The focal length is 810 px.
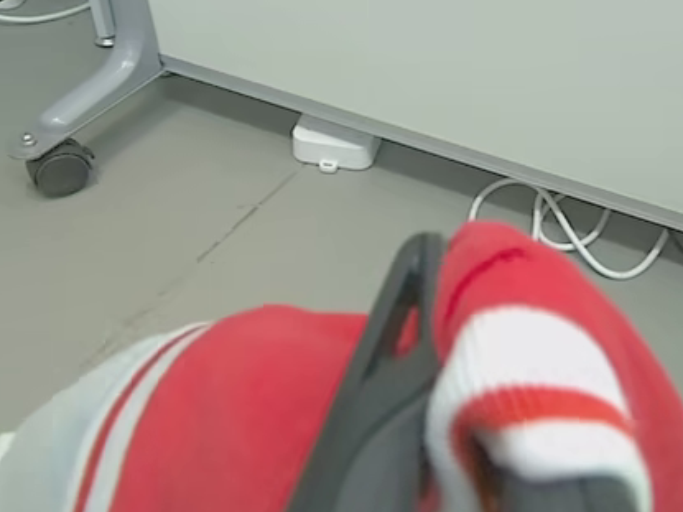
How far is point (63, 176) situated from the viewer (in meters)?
0.87

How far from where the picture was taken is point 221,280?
0.78 m

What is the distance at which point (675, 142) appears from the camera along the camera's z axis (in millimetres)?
656

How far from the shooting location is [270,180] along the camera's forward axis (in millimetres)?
886

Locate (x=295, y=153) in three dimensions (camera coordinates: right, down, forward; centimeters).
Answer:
(-5.1, -11.5, 91.4)

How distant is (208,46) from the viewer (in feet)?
2.91

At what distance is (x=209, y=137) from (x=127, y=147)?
0.09m

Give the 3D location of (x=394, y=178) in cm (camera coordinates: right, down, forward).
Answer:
(5.7, -8.4, 87.6)

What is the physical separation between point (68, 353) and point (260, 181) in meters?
0.27

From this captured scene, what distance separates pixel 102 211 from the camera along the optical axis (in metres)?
0.86

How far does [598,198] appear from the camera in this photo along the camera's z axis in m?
0.74

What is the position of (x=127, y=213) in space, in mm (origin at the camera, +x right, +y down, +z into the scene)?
(-216, -44, 858)

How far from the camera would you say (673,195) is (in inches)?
27.28

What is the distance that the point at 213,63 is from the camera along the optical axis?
901 mm
